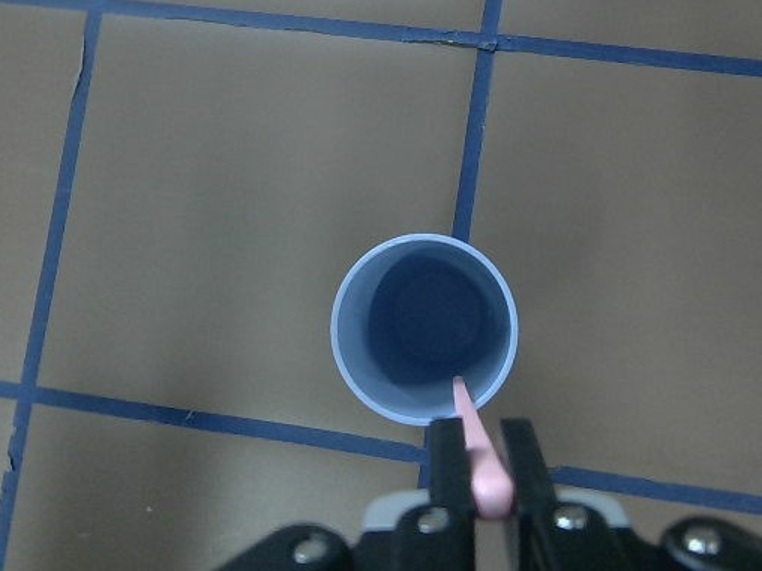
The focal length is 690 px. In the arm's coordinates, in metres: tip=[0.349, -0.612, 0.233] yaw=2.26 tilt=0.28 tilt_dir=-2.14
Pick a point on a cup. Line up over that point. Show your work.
Cup: pixel (423, 307)
Spot straight below the gripper: (487, 406)
Error right in the picture: about -0.037 m
Error up in the picture: about 0.043 m
Picture right, in the arm's axes = (cos(yaw), sin(yaw)) = (cos(2.26), sin(2.26)) = (-0.636, 0.772)
Picture up, in the arm's axes = (-sin(yaw), cos(yaw)) = (-0.772, -0.636)
Move = error right * picture right + error up * picture up = -0.037 * (-0.636, 0.772) + 0.043 * (-0.772, -0.636) = (-0.010, -0.056) m
New position = tip + move = (0.349, -0.612) + (-0.010, -0.056) = (0.339, -0.668) m
Distance to move = sqrt((-0.010)^2 + (-0.056)^2) = 0.057 m
Lined up already (within 0.02 m)? 0.057 >= 0.02, so no
